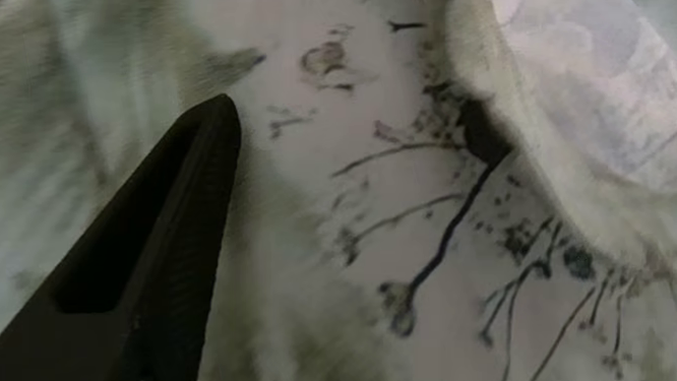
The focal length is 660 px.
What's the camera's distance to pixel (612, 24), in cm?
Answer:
14.9 cm
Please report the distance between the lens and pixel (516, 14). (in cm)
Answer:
14.0 cm
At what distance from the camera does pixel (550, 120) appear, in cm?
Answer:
13.8 cm
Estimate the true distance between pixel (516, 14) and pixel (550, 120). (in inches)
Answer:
1.0 in
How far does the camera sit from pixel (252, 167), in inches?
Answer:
5.3 in
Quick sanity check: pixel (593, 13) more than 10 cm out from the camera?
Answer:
yes
